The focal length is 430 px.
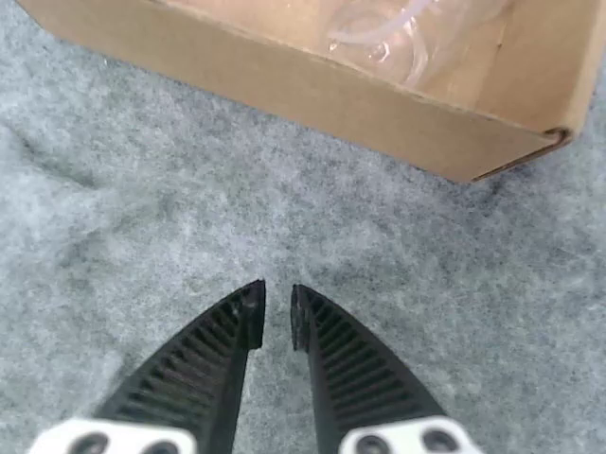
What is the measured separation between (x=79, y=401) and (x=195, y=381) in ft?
0.230

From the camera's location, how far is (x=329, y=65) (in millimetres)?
98

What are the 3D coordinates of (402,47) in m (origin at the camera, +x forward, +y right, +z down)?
(0.149, 0.032, -0.063)

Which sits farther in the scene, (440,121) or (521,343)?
(521,343)

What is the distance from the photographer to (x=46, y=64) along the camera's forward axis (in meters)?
0.141

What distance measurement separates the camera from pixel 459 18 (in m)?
0.150

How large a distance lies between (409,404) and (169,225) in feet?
0.305

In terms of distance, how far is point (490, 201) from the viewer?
0.148 meters

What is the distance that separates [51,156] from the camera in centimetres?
13.8

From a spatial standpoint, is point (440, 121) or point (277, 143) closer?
point (440, 121)

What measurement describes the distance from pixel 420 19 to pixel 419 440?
13.5 centimetres

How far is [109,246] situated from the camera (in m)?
0.137

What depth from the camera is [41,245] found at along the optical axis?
13.5 cm

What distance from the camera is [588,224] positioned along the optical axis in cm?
15.0

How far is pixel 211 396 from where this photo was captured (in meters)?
0.082

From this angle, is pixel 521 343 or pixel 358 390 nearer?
pixel 358 390

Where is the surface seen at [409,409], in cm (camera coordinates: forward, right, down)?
(8.2, 1.9, 3.5)

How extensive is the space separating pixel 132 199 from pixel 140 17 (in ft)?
0.184

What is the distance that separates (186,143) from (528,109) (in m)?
0.103

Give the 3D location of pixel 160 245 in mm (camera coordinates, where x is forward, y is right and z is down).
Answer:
(138, -49, 6)

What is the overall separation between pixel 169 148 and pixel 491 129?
0.098 m
